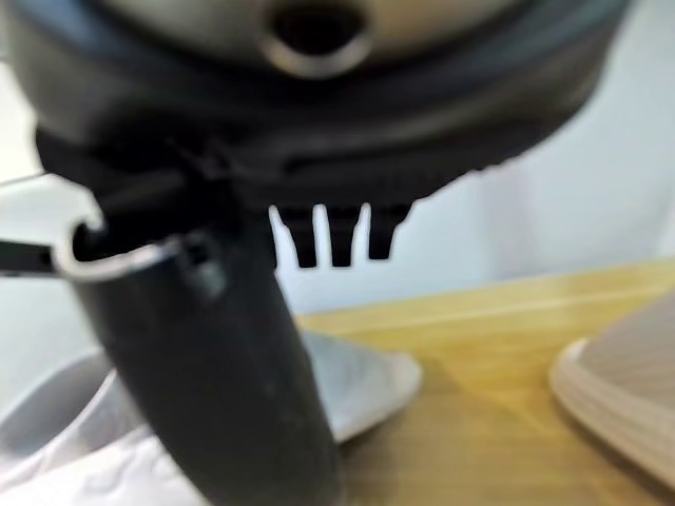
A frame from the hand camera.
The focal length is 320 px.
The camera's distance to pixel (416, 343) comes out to 240 mm.
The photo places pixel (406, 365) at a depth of 198 mm.
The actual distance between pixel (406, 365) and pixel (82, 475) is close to 168 mm.
